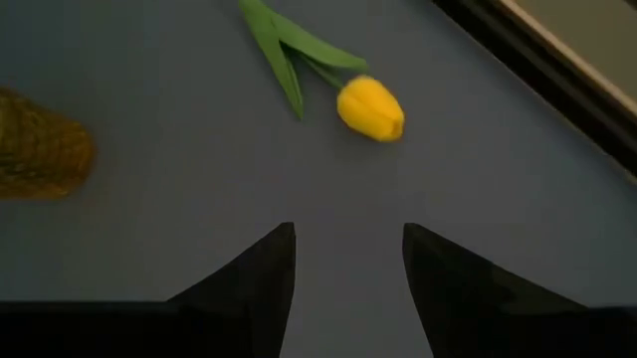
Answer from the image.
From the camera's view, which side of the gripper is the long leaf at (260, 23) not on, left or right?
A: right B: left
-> A: right
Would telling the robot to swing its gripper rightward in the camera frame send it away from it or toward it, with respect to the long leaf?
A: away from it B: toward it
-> A: away from it
